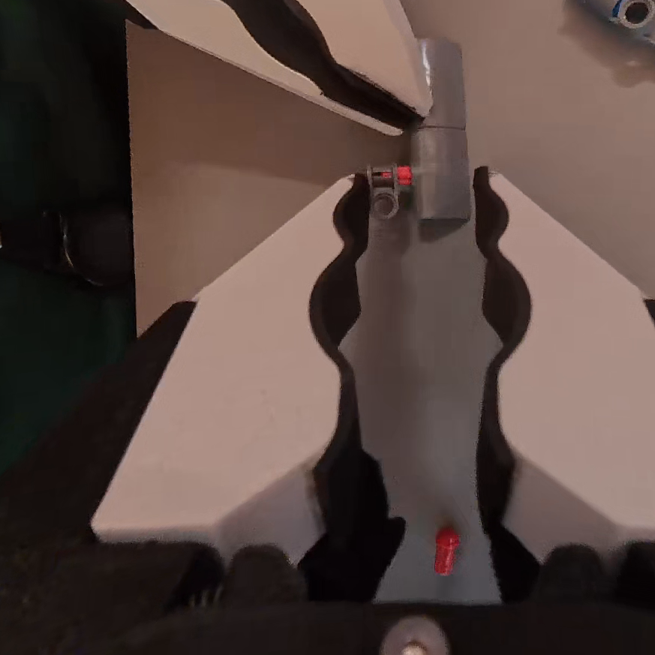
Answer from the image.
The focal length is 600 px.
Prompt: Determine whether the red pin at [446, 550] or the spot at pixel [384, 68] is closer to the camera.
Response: the spot at pixel [384, 68]

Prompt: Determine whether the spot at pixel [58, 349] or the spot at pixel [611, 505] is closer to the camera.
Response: the spot at pixel [611, 505]

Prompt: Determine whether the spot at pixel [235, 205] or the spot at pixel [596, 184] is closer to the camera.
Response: the spot at pixel [596, 184]

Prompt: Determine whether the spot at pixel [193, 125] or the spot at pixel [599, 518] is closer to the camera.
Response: the spot at pixel [599, 518]

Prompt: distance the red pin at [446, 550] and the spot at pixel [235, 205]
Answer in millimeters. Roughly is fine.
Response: ~120 mm

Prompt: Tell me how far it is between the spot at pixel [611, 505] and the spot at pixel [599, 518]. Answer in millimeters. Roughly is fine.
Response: ~2 mm

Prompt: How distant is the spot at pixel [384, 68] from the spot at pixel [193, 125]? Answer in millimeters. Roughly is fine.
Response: ~97 mm

